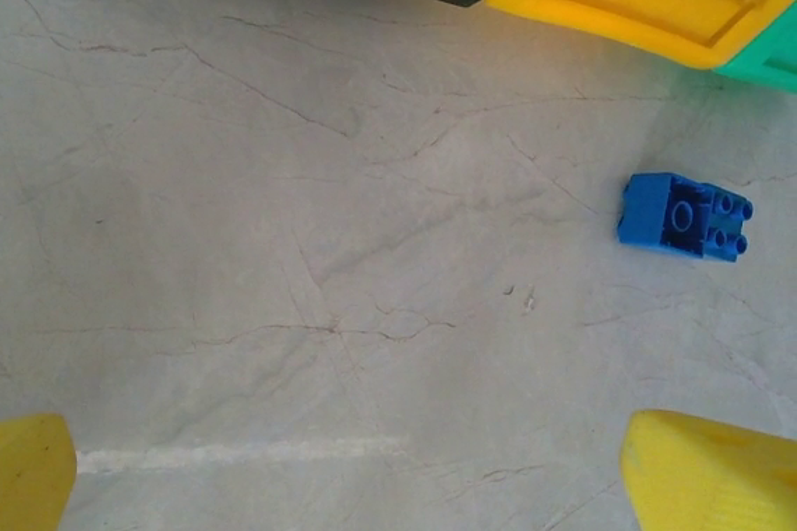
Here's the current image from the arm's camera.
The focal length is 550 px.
**Question:** Which way should the lego @ column 674, row 214 be pushed to move it toward the nearest side edge of the photo, left or right? Answer in JSON.
**Answer:** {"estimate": "right"}

**Question:** Swiping the lego @ column 674, row 214 away from the gripper: right or left, from the camera's view? Answer in JSON.
**Answer:** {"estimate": "right"}

